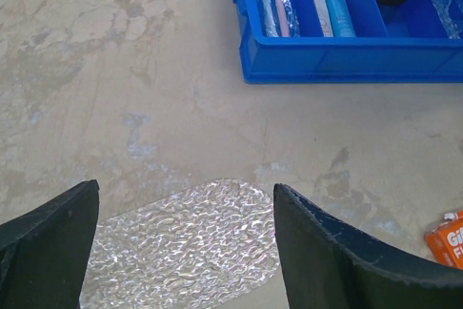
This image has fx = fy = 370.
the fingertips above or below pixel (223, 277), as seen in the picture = above
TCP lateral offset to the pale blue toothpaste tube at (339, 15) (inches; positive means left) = -7
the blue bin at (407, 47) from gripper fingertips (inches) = 15
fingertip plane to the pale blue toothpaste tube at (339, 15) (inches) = 14
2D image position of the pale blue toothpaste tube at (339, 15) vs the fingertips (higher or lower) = higher
